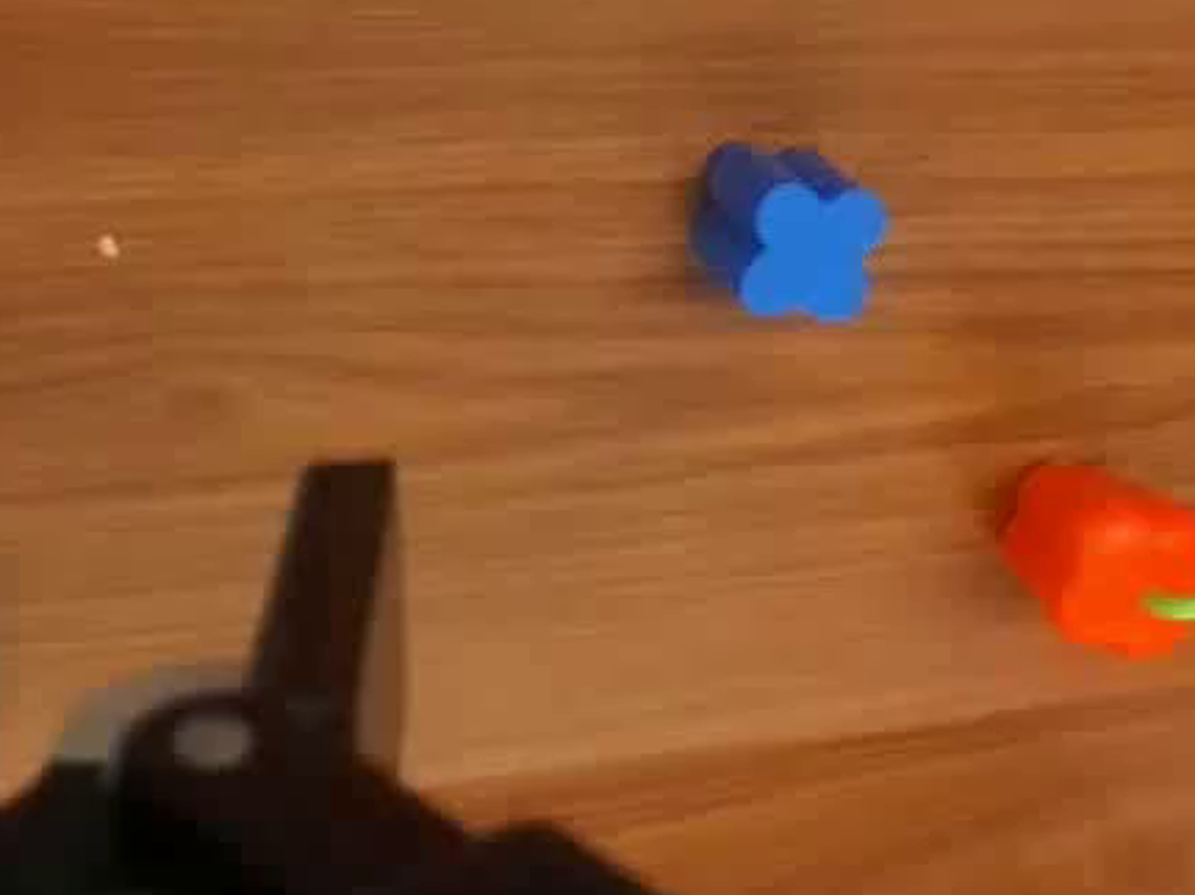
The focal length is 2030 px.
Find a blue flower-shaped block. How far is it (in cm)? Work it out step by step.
Pixel: (788, 231)
Opposite edges: (776, 316), (796, 151)
Span in the image = √((796 - 776)² + (316 - 151)²) = 166 px
True span ≈ 4.4 cm
Depth = focal length × true span / span in the image = 2030 × 4.4 / 166 = 53.8 cm
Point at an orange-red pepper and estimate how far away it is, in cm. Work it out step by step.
Pixel: (1113, 555)
Opposite edges: (1080, 644), (1130, 479)
Span in the image = √((1130 - 1080)² + (644 - 479)²) = 172 px
True span ≈ 5.0 cm
Depth = focal length × true span / span in the image = 2030 × 5.0 / 172 = 59.0 cm
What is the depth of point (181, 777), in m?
0.110
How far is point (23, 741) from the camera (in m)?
0.564
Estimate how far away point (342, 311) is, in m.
0.540
